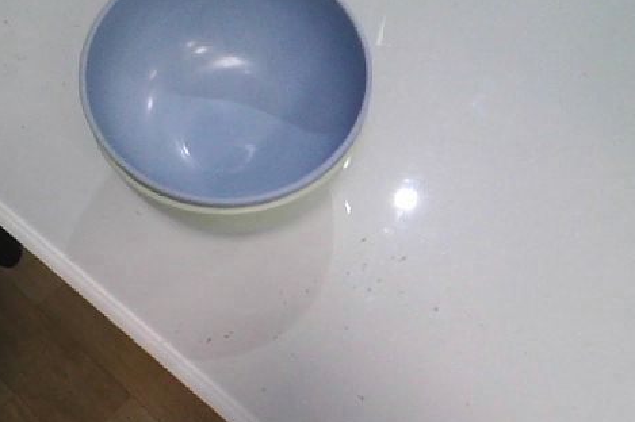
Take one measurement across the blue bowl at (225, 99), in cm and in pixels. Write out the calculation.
Physical size ≈ 13.4 cm
Opposite edges: (83, 101), (366, 101)
Apparent size = 366 - 83 = 283 px
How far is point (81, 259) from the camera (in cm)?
36.0
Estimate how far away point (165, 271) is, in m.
0.36
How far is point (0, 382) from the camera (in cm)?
125.4
